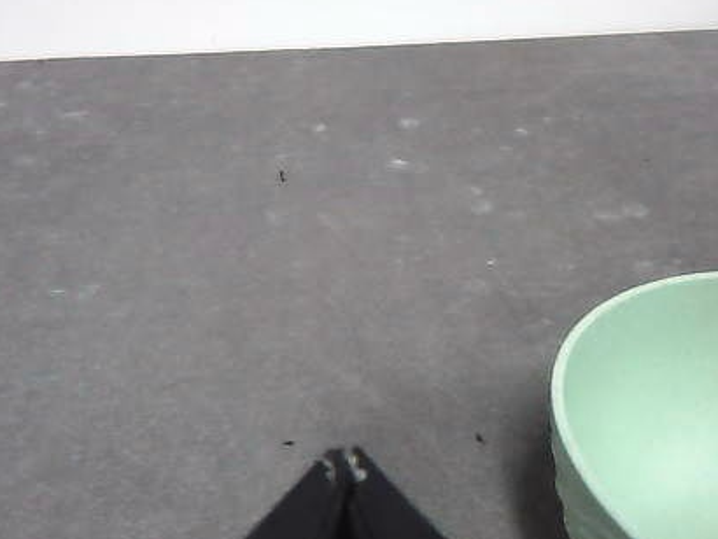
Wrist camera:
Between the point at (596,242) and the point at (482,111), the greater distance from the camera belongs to the point at (482,111).
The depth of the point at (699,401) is 27.0 cm.
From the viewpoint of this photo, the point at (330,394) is 32.7 cm away.
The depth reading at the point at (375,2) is 76.0 cm.
